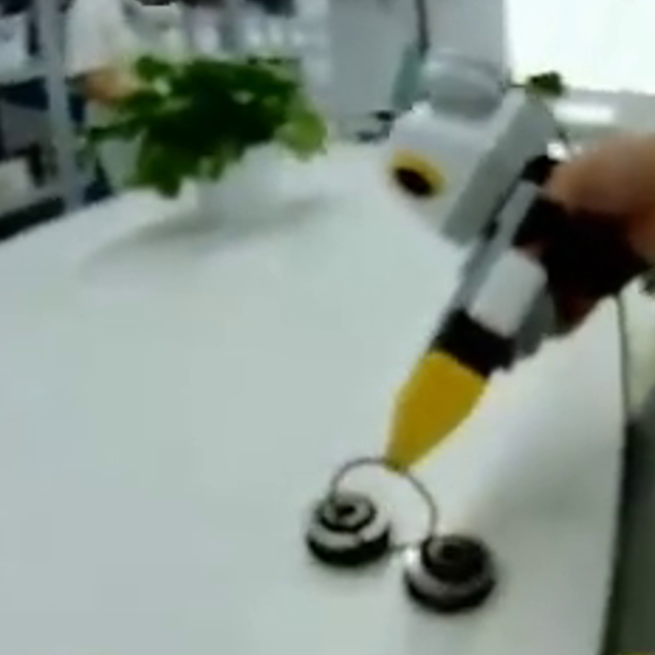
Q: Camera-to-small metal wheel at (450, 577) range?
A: 10.1 inches
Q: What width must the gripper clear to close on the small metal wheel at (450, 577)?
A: 1.6 inches
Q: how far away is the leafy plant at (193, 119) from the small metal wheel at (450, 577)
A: 30.7 inches
